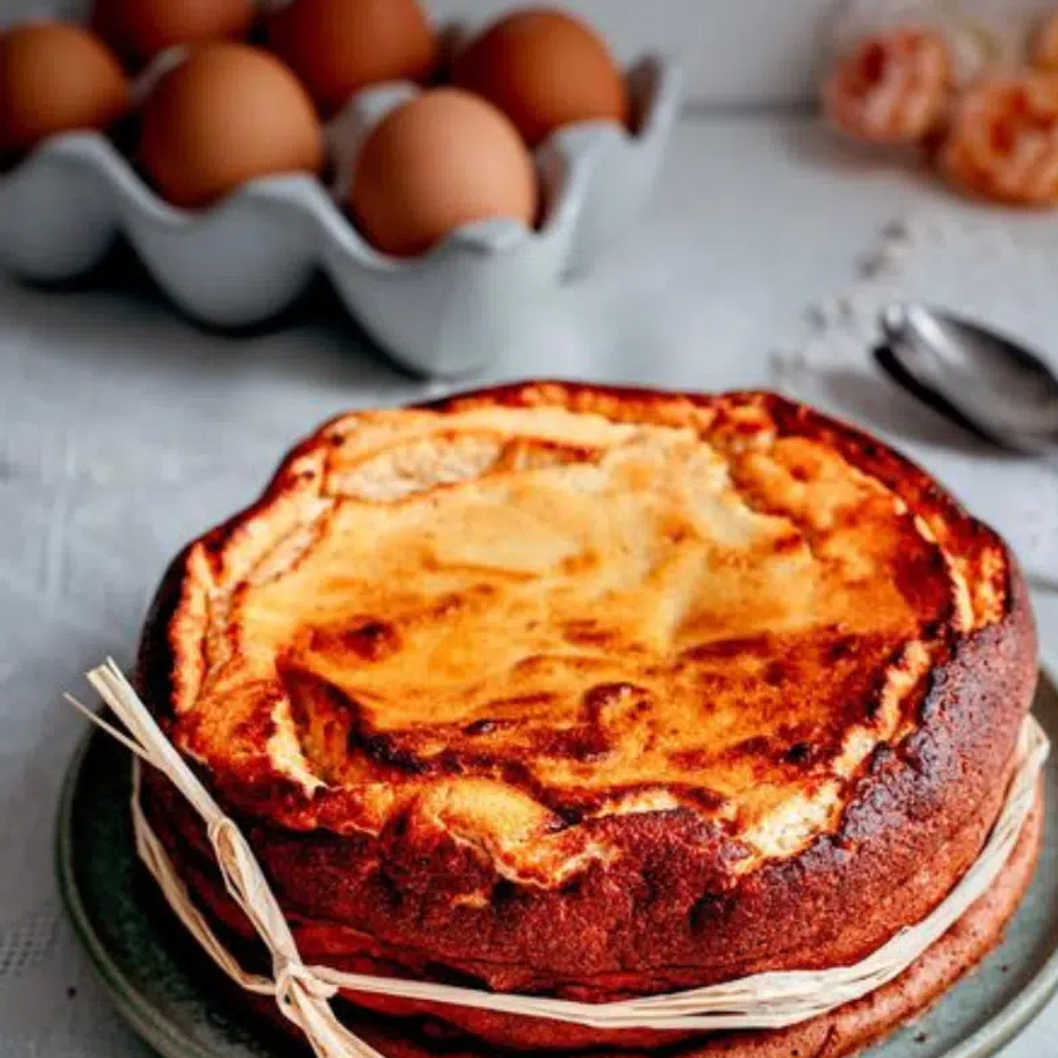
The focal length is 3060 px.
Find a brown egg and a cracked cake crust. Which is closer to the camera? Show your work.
Brown egg: at (226, 125), depth ~ 77.0 cm
Cracked cake crust: at (591, 735), depth ~ 53.7 cm
Depths: 53.7 < 77.0
Closer to the camera: cracked cake crust
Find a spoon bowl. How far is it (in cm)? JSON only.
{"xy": [978, 379], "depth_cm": 78.1}
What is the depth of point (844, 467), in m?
0.614
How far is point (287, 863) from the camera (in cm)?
52.0
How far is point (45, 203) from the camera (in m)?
0.800
